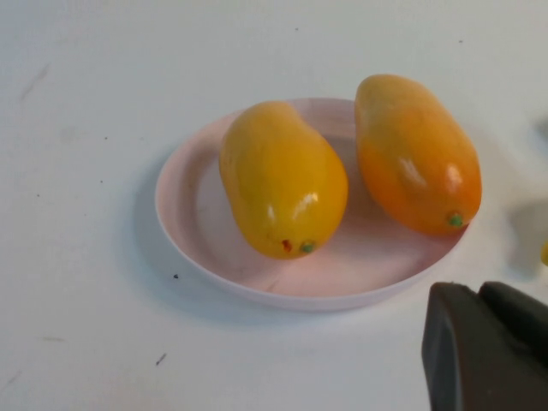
From this vantage point, how far off is the spot at pixel (186, 221) (centimeters)? Round it.
Answer: 30 cm.
The spot at pixel (27, 355) is how far from the camera (centimeters)? Round it.
Answer: 25 cm.
Depth-wise, which is further back, the spot at pixel (138, 52) or the spot at pixel (108, 342)?
Answer: The spot at pixel (138, 52).
In three-dimensional space, how far apart are the spot at pixel (108, 342) and the spot at pixel (27, 355) (centimeters)? Round it.
Answer: 4 cm.
the depth at the spot at pixel (229, 380) (centimeters)? Round it.
Answer: 23 cm.
